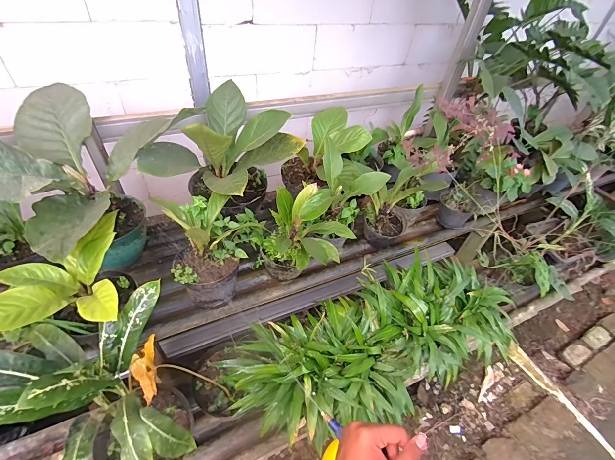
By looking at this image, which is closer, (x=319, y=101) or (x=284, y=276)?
(x=284, y=276)

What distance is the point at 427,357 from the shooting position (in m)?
1.008

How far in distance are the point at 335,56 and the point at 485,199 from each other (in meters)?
1.011

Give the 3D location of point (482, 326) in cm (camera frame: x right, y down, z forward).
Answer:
(63.0, 34.8, 110.8)

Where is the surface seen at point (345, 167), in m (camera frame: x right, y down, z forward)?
(0.141, -0.230, 1.130)

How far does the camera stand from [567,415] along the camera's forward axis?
1.586 metres

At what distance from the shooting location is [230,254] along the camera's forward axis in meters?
0.929

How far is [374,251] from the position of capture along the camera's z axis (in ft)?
3.868

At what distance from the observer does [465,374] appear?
5.631ft

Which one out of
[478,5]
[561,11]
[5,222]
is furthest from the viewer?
[561,11]

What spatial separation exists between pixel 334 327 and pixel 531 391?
1431mm

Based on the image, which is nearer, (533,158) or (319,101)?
(319,101)

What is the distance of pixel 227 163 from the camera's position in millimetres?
1072

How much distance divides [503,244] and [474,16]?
93.9 centimetres

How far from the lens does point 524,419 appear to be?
1.557m

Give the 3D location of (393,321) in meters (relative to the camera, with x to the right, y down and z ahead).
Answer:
(0.278, 0.295, 0.990)

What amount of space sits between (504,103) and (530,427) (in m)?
1.593

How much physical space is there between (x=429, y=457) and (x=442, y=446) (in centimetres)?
8.5

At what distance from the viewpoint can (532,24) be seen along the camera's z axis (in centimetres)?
140.6

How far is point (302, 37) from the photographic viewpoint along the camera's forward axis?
1.440 m

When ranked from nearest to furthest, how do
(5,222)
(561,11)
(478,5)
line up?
(5,222) → (478,5) → (561,11)

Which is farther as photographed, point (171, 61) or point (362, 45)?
point (362, 45)

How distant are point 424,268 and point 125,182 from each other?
1.492m
